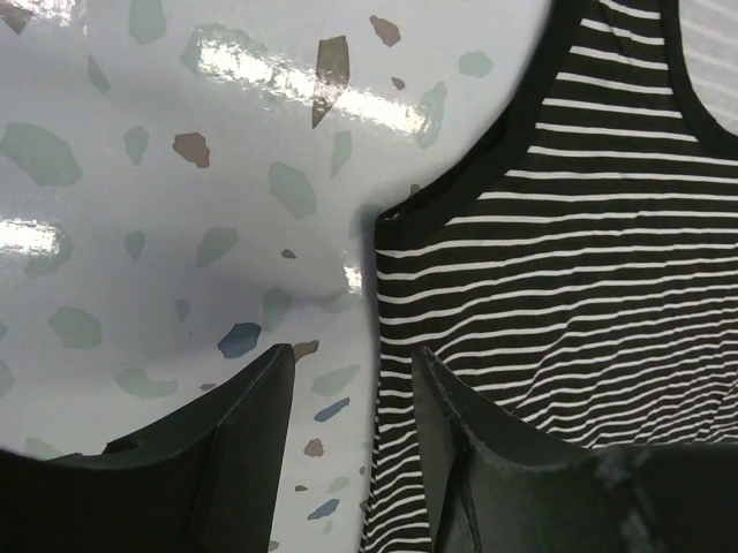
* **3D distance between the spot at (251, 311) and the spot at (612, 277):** 182 mm
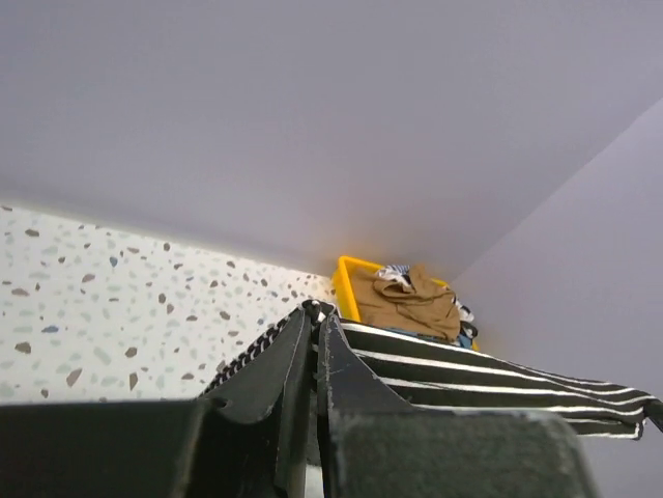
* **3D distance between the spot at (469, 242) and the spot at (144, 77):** 808 mm
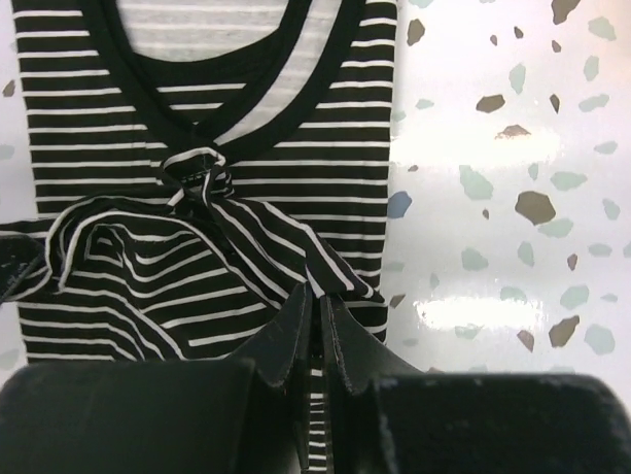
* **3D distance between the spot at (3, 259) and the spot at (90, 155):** 78 mm
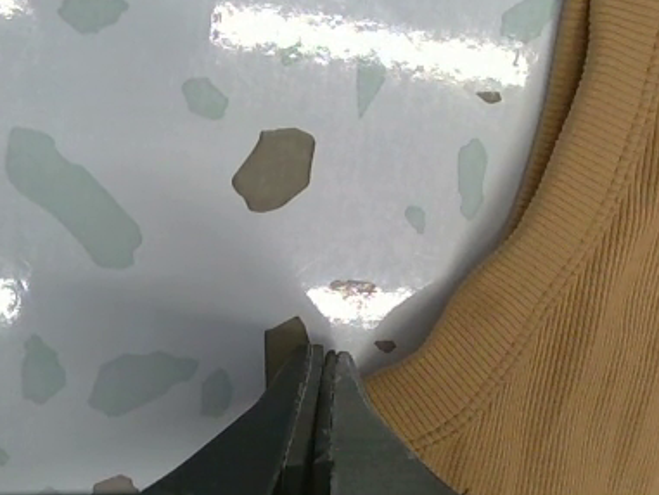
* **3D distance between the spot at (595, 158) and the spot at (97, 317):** 111 mm
